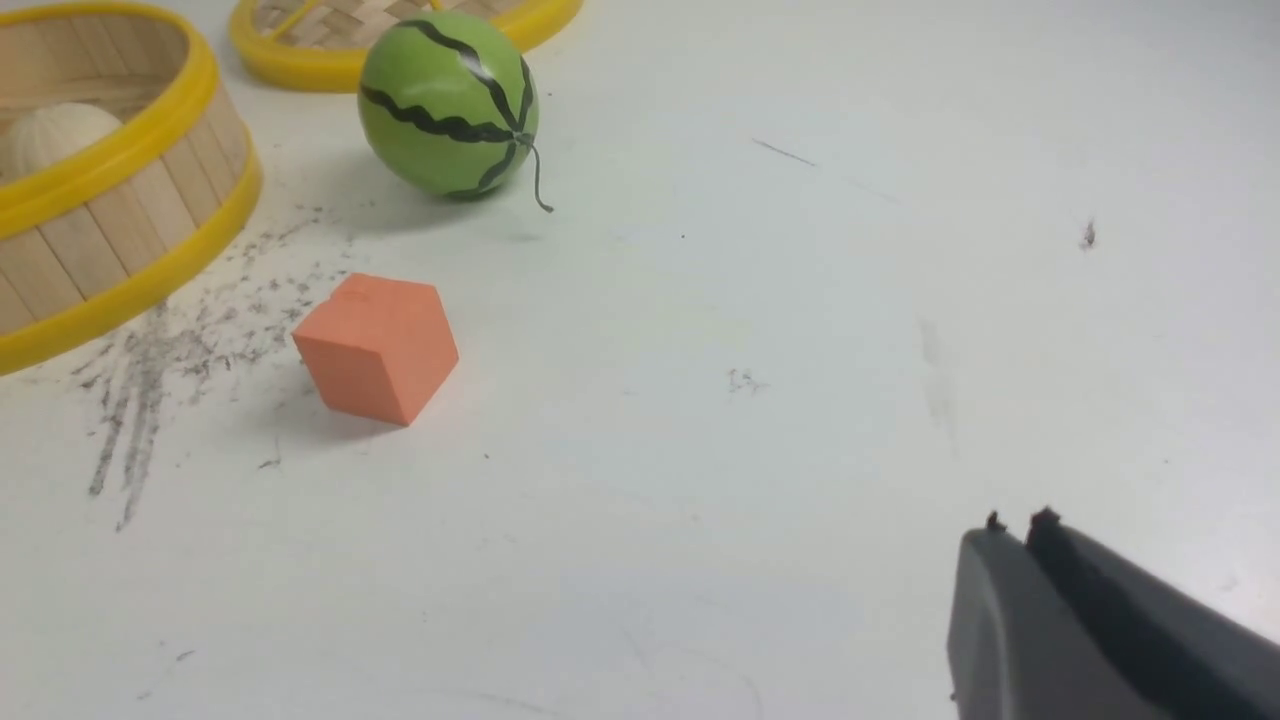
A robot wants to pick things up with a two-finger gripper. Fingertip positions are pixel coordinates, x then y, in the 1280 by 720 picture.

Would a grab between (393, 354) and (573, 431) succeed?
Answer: No

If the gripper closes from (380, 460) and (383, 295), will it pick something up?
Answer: Yes

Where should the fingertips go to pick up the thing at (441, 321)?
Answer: [[335, 447], [447, 301]]

